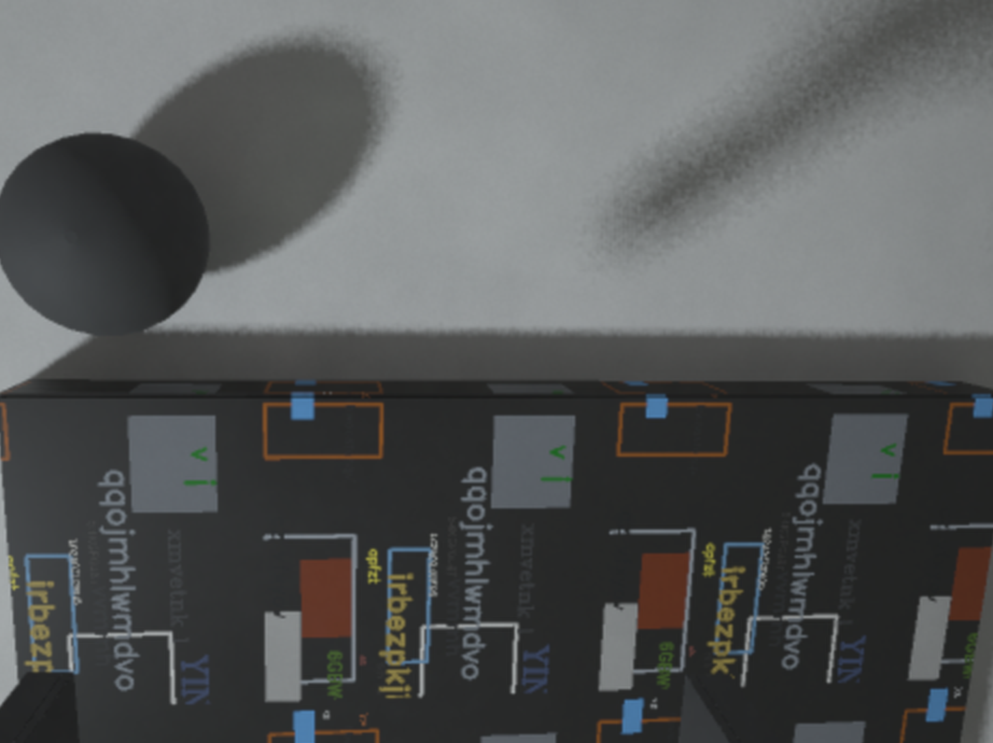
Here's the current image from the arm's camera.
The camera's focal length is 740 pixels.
Only counting the approach direction, the ball is forward of the fingertip plane by 4.3 centimetres.
Depth aside, aligning with the ball needs a move of 4.9 centimetres left and 6.3 centimetres up.
Lining the jaws up with the point at column 981, row 479 requires a translation of 14.3 centimetres right and 0.4 centimetres up.
The book is positioned to the gripper's right.
Laterally, the point at column 533, row 634 lies away from the gripper tips by 3.5 centimetres right.
The book has a depth from the camera of 17.3 centimetres.
